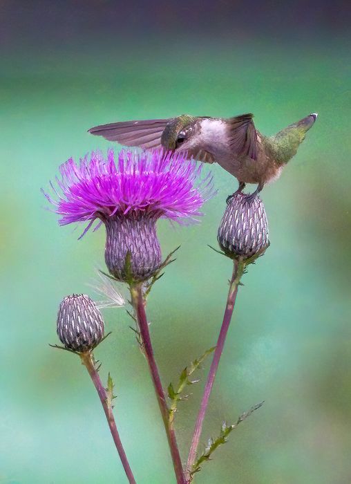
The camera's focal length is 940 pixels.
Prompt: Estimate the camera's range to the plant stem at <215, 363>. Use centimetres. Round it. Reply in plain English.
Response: Roughly 33 cm from the viewpoint.

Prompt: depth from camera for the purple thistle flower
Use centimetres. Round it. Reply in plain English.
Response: 34 cm or so.

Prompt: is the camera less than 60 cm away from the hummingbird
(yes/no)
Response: Yes

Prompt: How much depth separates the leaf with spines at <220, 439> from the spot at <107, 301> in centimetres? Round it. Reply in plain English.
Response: 6 cm farther.

